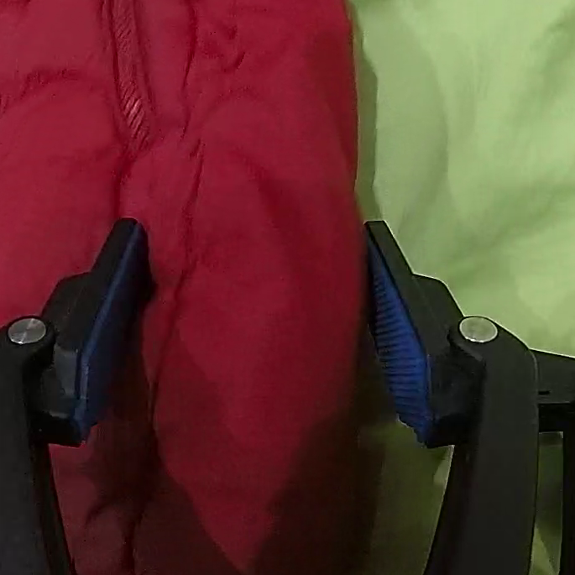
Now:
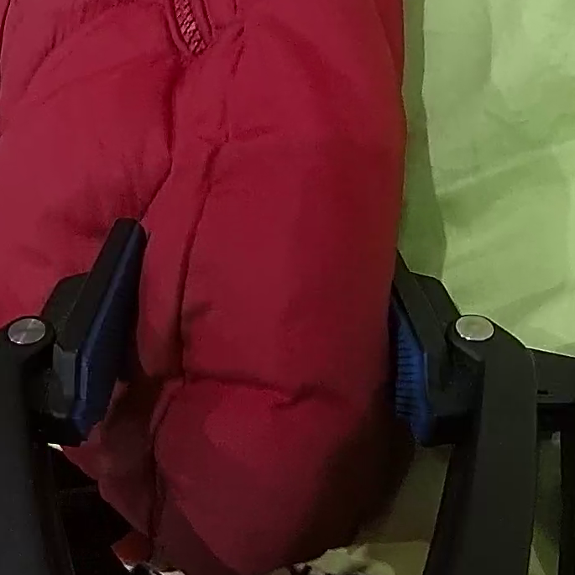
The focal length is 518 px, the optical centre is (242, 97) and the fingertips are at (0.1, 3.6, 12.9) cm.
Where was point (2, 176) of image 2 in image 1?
out of view
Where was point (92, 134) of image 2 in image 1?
[36, 222]
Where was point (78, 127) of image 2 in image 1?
[22, 212]
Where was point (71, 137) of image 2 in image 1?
[16, 222]
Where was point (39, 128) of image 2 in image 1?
out of view
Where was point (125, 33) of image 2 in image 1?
[70, 112]
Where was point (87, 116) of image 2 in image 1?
[31, 201]
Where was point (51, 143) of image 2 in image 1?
out of view
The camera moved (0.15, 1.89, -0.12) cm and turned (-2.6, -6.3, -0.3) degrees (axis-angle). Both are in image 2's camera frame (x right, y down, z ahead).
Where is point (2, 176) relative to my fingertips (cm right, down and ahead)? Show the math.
Same point in image 1: out of view, so can't triangulate
Depth ≈ 16.6 cm
Right of the camera ≈ -8.4 cm
Down from the camera ≈ 2.8 cm
Offset = (right, down, depth) - fingertips = (-8.4, 2.8, 16.6) - (0.1, 3.6, 12.9) = (-8.5, -0.8, 3.7) cm
Would the fingertips close on that exact spot? no
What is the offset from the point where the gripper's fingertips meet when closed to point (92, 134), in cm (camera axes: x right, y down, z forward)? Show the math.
Same point in image 1: (36, 222)
Lens distortion: too large to triangulate
Depth ≈ 14.3 cm
Right of the camera ≈ -4.3 cm
Down from the camera ≈ 1.1 cm
Offset = (right, down, depth) - fingertips = (-4.3, 1.1, 14.3) - (0.1, 3.6, 12.9) = (-4.4, -2.5, 1.4) cm
Would the fingertips close on that exact spot? no
